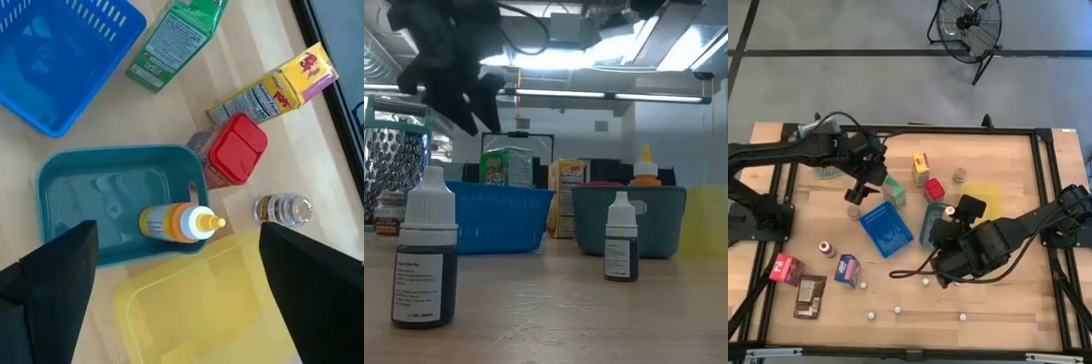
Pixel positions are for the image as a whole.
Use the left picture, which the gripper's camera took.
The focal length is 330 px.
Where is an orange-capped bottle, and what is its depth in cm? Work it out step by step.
Pixel: (178, 222)
Opposite edges: (182, 202), (182, 241)
Span in pixels = 241 - 202 = 39 px
Actual span ~ 3.3 cm
Distance from the camera = focal length * actual span / span in pixels = 330 * 3.3 / 39 = 27.9 cm
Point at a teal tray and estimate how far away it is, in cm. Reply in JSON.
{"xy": [92, 202], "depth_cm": 32.9}
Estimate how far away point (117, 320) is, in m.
0.327
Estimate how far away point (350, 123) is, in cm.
48.9
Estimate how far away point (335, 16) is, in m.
1.883
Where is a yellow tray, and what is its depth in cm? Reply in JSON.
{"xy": [195, 302], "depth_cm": 36.5}
